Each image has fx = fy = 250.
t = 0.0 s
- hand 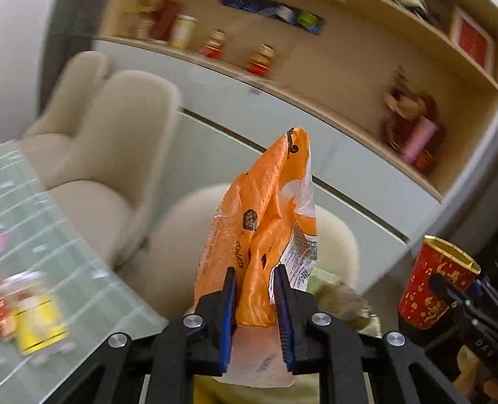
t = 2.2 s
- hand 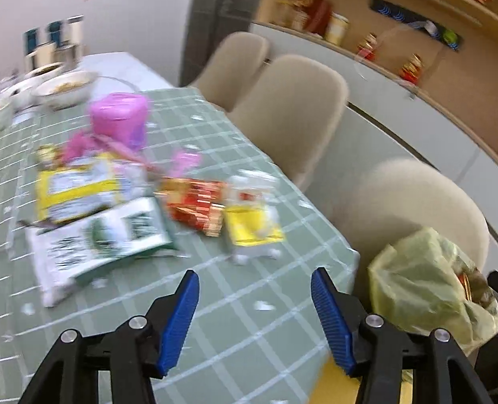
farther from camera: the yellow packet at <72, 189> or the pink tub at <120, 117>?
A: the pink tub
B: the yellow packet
A: the pink tub
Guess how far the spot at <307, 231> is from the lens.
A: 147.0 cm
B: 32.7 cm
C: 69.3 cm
B: 32.7 cm
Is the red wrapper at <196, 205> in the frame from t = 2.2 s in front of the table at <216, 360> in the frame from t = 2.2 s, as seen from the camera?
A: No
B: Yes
A: No
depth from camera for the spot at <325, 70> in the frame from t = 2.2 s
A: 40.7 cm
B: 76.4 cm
B: 76.4 cm
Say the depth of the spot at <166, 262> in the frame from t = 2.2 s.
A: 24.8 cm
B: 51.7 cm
A: 24.8 cm
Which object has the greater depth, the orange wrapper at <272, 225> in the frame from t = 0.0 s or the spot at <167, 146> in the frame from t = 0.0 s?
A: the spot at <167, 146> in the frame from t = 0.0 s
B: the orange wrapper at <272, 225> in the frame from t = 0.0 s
A: the spot at <167, 146> in the frame from t = 0.0 s
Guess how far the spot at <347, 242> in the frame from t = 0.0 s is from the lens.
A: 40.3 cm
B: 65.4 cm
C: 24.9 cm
A: 40.3 cm
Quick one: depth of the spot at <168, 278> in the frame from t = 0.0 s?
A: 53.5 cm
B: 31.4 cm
B: 31.4 cm
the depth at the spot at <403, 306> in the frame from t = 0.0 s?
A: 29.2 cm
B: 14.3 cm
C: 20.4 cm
C: 20.4 cm
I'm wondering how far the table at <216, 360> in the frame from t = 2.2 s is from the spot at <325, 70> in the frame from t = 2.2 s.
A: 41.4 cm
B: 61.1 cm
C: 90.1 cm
C: 90.1 cm
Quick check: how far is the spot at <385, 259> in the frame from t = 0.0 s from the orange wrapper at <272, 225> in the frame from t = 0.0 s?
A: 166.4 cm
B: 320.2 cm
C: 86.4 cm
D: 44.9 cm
C: 86.4 cm
